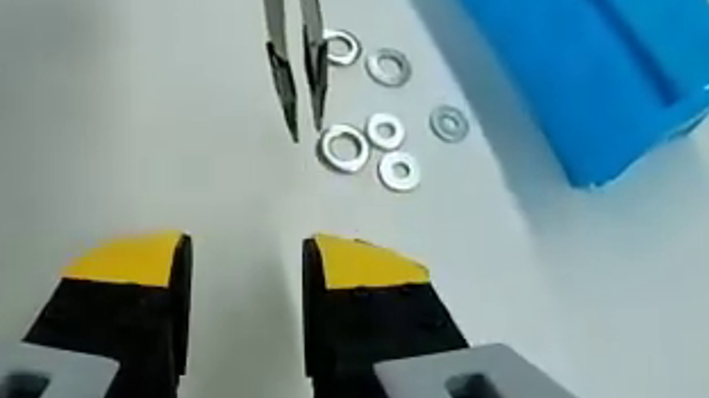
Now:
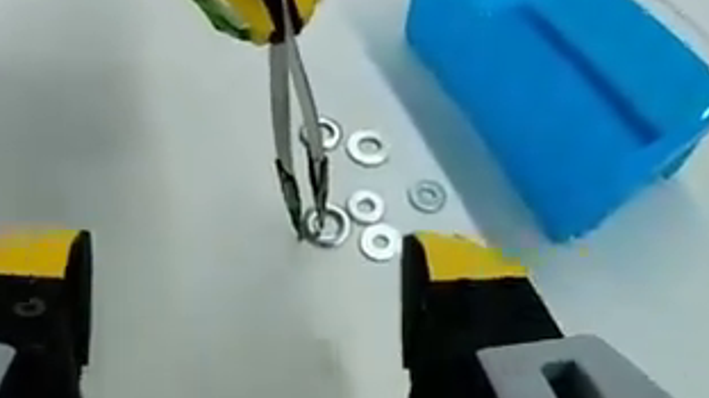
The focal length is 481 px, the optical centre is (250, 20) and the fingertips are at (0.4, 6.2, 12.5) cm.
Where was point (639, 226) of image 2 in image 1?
[656, 184]
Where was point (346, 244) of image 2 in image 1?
[364, 171]
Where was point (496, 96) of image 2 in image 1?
[526, 26]
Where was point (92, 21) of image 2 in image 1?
out of view
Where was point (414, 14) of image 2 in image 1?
out of view
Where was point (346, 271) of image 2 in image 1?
[364, 201]
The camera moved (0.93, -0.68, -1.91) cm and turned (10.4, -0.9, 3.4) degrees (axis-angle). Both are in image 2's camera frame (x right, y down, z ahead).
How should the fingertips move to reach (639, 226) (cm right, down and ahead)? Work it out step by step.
In image 1: (656, 184)
Lens distortion: too large to triangulate
Depth ≈ 14.9 cm
Right of the camera ≈ 17.7 cm
Down from the camera ≈ 9.3 cm
From the fingertips = (right, down, depth) - fingertips = (17.7, 9.3, 14.9) - (0.4, 6.2, 12.5) = (17.3, 3.1, 2.4) cm
Between the fingers? no
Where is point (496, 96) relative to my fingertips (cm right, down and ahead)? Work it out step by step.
In image 1: (526, 26)
Lens distortion: too large to triangulate
Depth ≈ 19.1 cm
Right of the camera ≈ 10.9 cm
Down from the camera ≈ 3.4 cm
From the fingertips = (right, down, depth) - fingertips = (10.9, 3.4, 19.1) - (0.4, 6.2, 12.5) = (10.5, -2.8, 6.6) cm
Between the fingers? no
